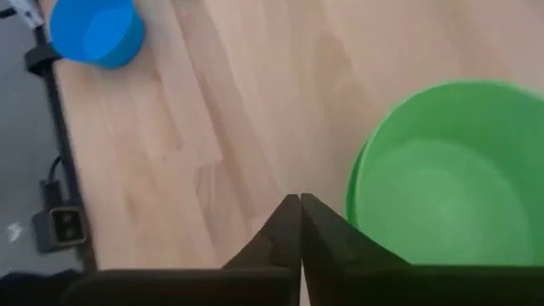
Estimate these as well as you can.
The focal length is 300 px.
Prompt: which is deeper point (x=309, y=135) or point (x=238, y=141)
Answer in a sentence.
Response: Of point (x=309, y=135) and point (x=238, y=141), the camera is farther from point (x=238, y=141).

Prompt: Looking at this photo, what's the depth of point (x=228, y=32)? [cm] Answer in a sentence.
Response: Seen from the camera, point (x=228, y=32) lies at a depth of 22.1 cm.

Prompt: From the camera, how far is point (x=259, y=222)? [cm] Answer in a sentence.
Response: From the look of it, point (x=259, y=222) is 34.0 cm from the camera.

